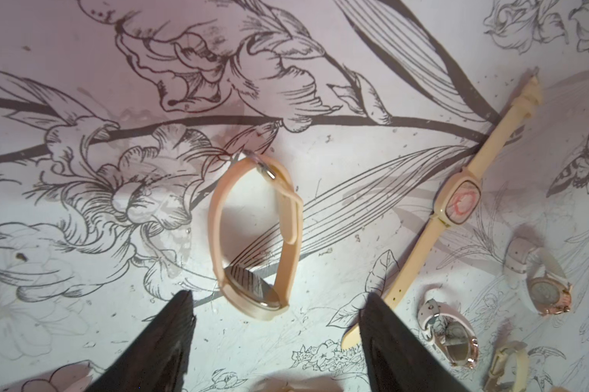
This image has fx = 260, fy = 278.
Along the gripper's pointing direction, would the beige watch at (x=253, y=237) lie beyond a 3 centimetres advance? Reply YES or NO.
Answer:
YES
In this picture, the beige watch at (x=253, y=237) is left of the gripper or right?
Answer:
left
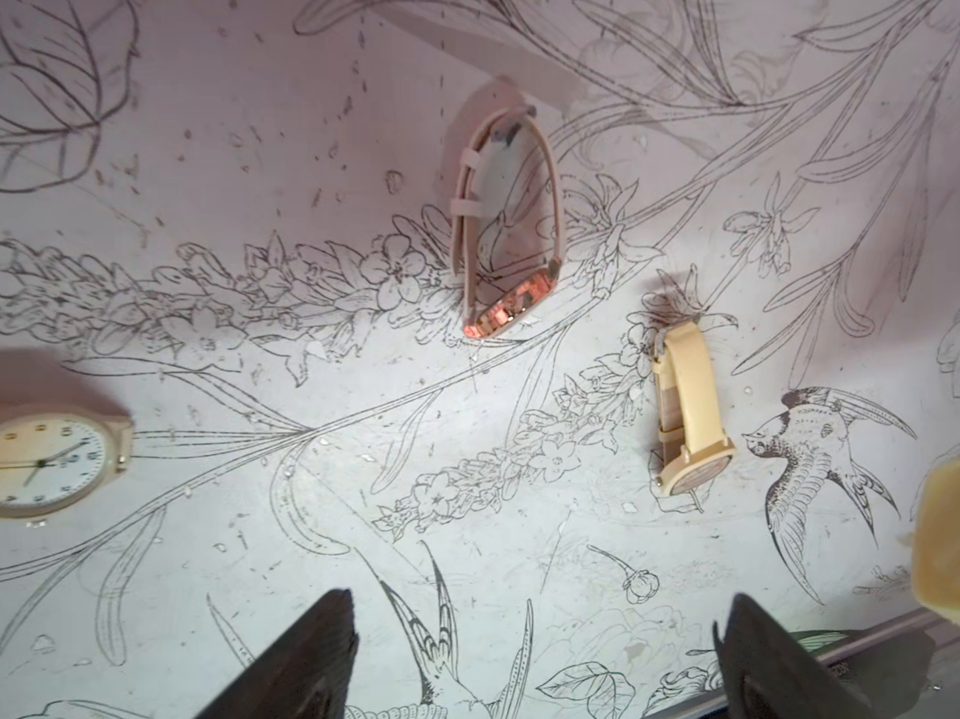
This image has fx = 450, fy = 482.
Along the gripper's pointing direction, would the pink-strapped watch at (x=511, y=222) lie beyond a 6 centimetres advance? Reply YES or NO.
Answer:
YES
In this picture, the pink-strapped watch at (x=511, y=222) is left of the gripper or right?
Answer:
left
